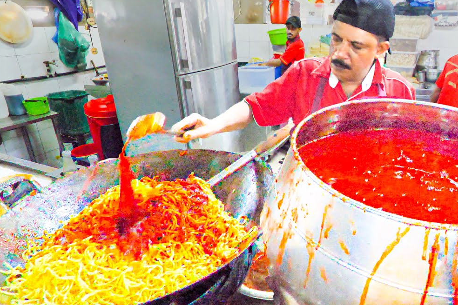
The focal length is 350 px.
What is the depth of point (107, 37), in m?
1.774
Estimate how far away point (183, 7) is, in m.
1.662
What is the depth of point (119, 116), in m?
1.933
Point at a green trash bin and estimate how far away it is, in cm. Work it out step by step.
Pixel: (70, 111)
Endpoints: (63, 91), (78, 135)
Size in the image = √((78 − 63)² + (135 − 91)²) = 46 px
Real size ≈ 33.7 cm
Distance from the camera = focal length × real size ÷ size in the image = 350 × 33.7 ÷ 46 = 256.4 cm
